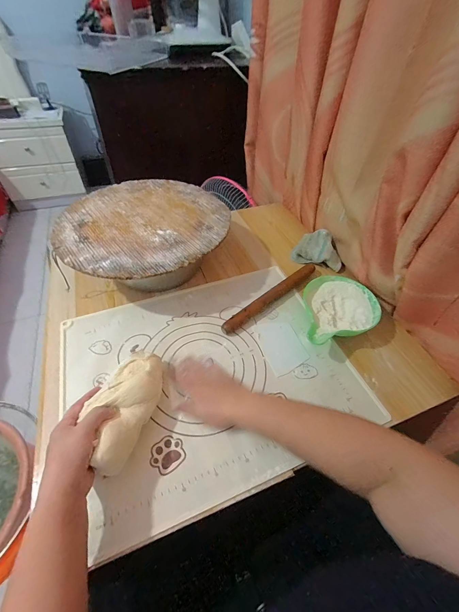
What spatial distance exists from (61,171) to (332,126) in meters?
1.693

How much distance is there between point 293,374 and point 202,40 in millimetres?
1304

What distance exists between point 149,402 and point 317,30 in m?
0.761

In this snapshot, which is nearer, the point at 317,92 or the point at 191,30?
the point at 317,92

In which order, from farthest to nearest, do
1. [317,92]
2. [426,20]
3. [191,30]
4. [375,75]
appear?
1. [191,30]
2. [317,92]
3. [375,75]
4. [426,20]

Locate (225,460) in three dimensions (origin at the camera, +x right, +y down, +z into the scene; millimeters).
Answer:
(-6, 228, 394)

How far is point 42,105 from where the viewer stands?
157.8 centimetres

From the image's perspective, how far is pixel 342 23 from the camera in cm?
47.6

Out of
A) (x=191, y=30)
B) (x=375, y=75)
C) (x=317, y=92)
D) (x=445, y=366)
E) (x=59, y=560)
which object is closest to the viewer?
(x=59, y=560)

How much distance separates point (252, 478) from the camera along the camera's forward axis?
1.251ft

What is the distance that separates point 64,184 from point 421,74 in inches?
75.67

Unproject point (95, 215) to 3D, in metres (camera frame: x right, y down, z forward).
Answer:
(-0.292, -0.197, 0.581)

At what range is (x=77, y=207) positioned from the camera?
599 millimetres

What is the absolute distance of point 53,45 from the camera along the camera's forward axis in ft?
4.920

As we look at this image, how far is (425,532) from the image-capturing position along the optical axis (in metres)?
0.249

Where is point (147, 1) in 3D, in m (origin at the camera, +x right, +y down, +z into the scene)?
(-0.333, -1.237, 1.084)

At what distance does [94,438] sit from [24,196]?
1.945 m

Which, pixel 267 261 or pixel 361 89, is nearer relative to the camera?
pixel 361 89

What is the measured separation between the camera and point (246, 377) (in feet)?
1.591

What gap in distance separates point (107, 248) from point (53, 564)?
441mm

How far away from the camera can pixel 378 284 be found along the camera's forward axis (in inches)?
21.83

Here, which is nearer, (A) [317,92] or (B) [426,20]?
(B) [426,20]

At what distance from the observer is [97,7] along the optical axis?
1279 mm
